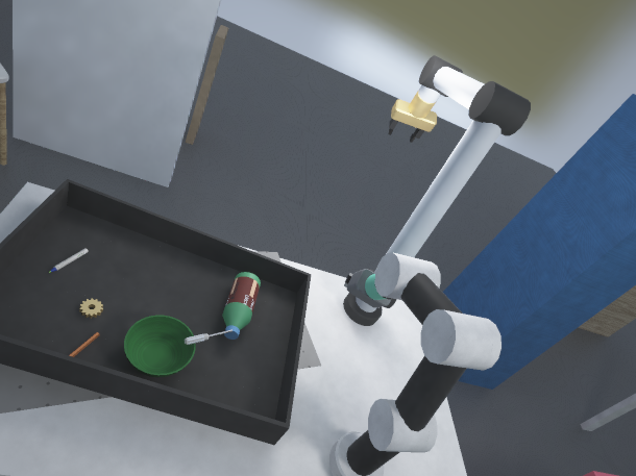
* **larger camera distance the bottle located at (241, 303) or the surface at (237, 272):** the surface at (237, 272)
* **the bowl located at (159, 346) distance from viewpoint:** 33.8 in
* **the gear located at (89, 311) depth (from camera):** 33.1 in
* **the surface at (128, 245) range from camera:** 39.5 in
* **lens-to-surface at (65, 203) distance:** 39.1 in
* **the surface at (167, 90) z distance from camera:** 80.6 in
